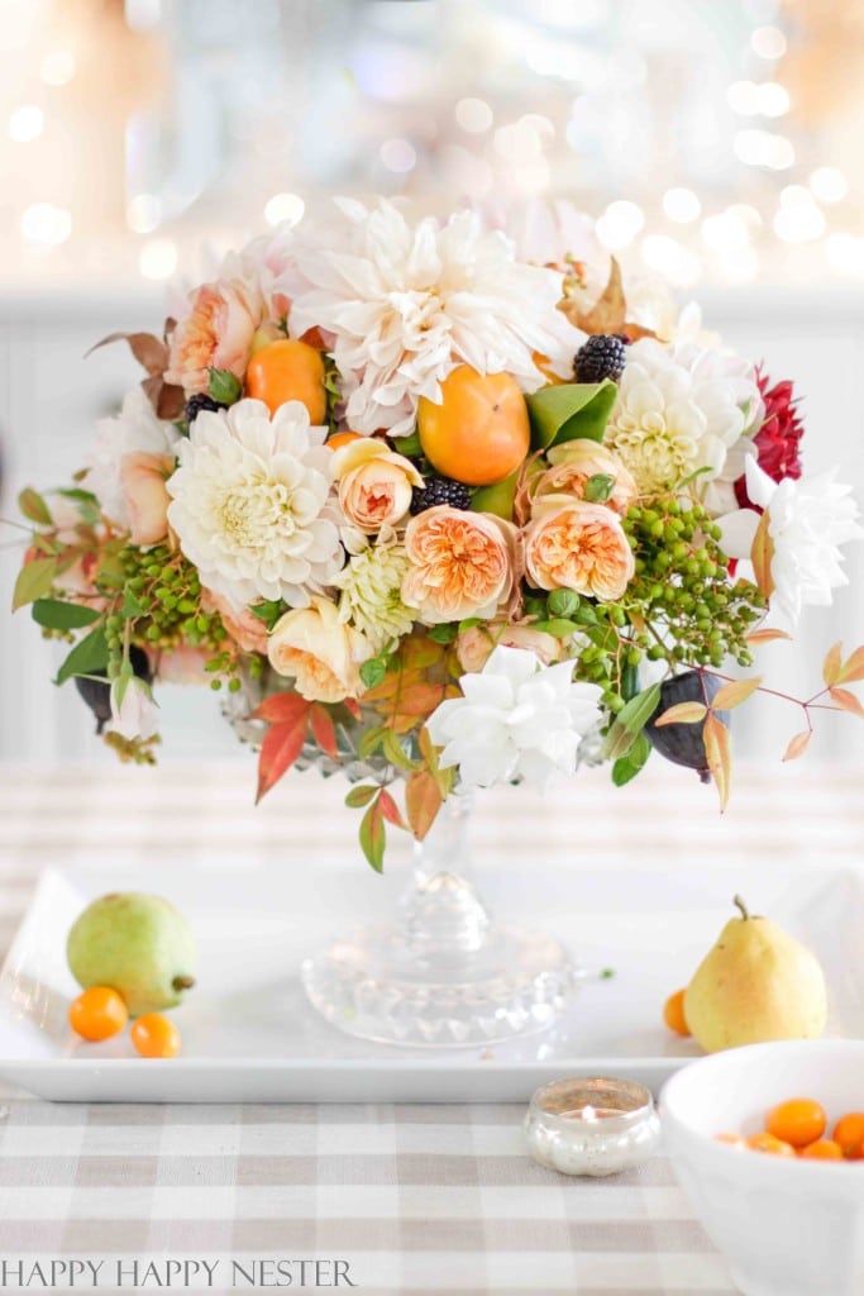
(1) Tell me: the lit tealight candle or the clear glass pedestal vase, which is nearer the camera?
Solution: the lit tealight candle
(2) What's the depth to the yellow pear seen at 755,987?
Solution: 115.0 cm
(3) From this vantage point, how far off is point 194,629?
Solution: 114.0 cm
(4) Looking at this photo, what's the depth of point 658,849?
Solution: 150.9 cm
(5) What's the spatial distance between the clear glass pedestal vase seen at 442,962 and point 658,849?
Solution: 28.7 cm
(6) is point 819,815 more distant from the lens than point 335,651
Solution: yes
